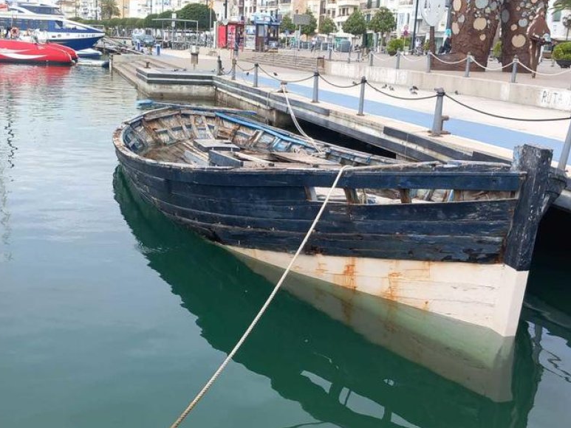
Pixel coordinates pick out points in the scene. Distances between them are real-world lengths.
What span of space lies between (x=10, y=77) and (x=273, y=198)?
2995 centimetres

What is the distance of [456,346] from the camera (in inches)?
246

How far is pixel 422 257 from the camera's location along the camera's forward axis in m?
6.30

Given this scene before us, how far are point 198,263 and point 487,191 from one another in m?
4.06

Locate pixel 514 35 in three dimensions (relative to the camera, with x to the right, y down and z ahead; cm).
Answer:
(705, -550, 1978)

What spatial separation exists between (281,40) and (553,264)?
63.4m

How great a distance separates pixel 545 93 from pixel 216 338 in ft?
37.8

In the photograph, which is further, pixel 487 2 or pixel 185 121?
pixel 487 2

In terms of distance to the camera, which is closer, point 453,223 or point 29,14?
point 453,223

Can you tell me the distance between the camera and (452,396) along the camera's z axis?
559cm

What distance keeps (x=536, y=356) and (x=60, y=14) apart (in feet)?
176

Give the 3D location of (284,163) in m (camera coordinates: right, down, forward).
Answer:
(-0.02, -0.72, 9.08)

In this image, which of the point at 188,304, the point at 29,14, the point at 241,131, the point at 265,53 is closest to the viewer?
the point at 188,304

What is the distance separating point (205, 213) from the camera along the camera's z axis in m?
8.06

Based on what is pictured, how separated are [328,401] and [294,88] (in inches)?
622

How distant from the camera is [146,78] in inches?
1025

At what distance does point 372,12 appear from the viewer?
73218mm

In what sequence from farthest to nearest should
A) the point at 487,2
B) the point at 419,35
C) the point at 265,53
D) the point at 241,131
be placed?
the point at 419,35 > the point at 265,53 > the point at 487,2 > the point at 241,131

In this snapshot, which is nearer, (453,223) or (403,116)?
(453,223)

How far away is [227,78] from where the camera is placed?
24.6 m

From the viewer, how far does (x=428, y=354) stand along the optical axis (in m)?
6.20

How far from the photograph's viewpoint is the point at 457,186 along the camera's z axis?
593cm

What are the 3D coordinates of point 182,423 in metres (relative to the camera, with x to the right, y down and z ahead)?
(-0.80, 1.63, 4.92)
